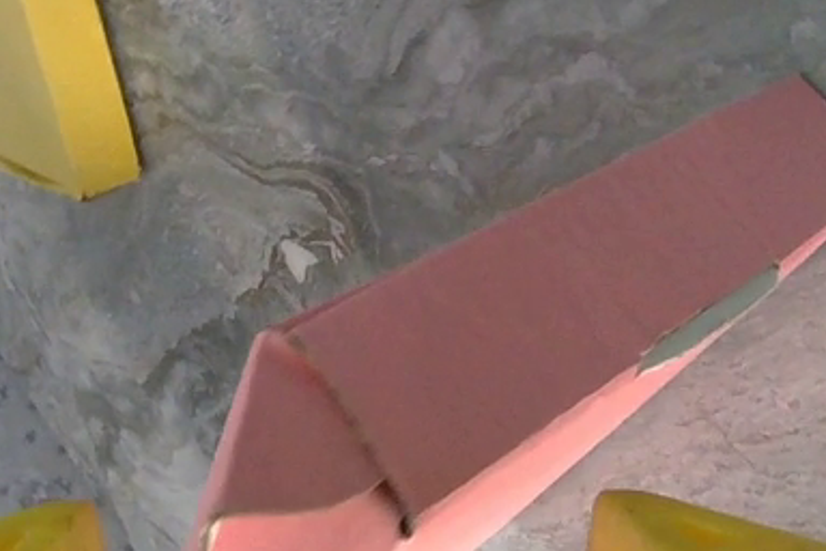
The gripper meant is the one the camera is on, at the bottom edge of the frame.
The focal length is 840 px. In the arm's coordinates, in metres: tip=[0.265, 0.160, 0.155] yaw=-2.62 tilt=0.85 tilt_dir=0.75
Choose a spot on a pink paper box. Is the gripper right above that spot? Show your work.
Pink paper box: pixel (551, 306)
Where the gripper would land: (522, 394)
Error right in the image ≈ -0.008 m (as if seen from straight overhead; perspective puts the point's pixel right of the landing spot)
Error up in the image ≈ 0.000 m
Image right, in the arm's axes = (cos(yaw), sin(yaw)) = (cos(-2.62), sin(-2.62)) = (-0.867, -0.498)
Image up, in the arm's axes = (-sin(yaw), cos(yaw)) = (0.498, -0.867)
Move = error right × image right + error up × image up = -0.008 × (-0.867, -0.498) + 0.000 × (0.498, -0.867) = (0.007, 0.004) m
New position = tip + move = (0.265, 0.160) + (0.007, 0.004) = (0.272, 0.164) m
Distance to move = √(0.007² + 0.004²) = 0.008 m
Lined up (within 0.02 m)? 0.008 < 0.02, so yes
